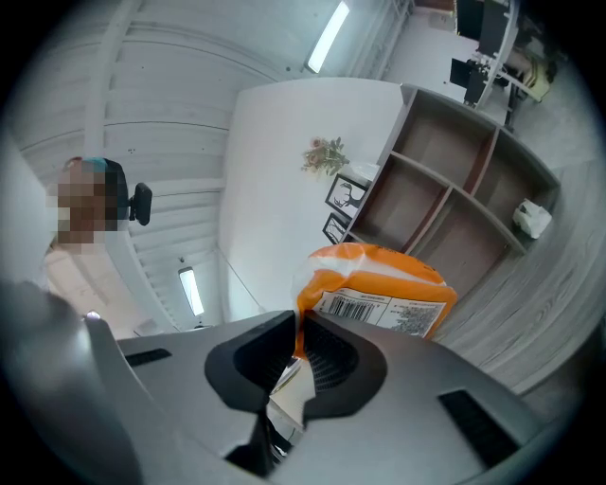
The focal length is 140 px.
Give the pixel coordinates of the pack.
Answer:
(379, 285)

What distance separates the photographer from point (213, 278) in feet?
8.740

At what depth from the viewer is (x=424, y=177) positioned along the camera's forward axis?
1.287 feet

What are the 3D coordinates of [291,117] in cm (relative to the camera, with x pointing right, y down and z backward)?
(-7.3, -76.7, -72.2)

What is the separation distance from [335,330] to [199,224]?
236.6 cm

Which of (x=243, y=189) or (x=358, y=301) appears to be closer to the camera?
(x=358, y=301)

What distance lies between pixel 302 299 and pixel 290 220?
0.867 m

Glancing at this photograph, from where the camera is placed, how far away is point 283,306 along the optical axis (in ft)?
4.191

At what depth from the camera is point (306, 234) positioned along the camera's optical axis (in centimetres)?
87.6

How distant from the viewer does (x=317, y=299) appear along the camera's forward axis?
0.102 meters

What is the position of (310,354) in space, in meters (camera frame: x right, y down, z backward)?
(0.006, 0.089, -0.095)

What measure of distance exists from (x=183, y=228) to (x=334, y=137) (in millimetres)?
2157

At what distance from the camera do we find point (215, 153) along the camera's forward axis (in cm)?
137.0

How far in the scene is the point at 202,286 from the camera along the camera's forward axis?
254.7cm

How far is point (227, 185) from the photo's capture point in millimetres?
1523

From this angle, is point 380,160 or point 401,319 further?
point 380,160

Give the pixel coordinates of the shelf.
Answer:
(454, 181)

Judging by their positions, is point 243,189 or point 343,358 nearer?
point 343,358

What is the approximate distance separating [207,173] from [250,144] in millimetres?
785
